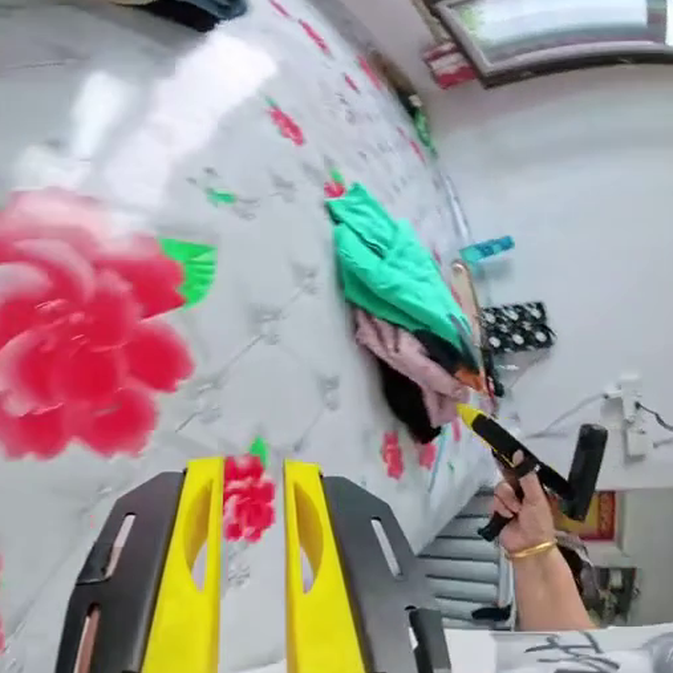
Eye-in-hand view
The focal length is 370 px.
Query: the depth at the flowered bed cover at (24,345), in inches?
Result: 6.8 inches
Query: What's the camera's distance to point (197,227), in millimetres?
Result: 335 millimetres
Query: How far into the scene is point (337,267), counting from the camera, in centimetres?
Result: 55.8 centimetres
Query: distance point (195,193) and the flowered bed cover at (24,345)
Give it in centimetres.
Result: 23.0 centimetres
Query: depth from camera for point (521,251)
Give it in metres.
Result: 1.800 metres
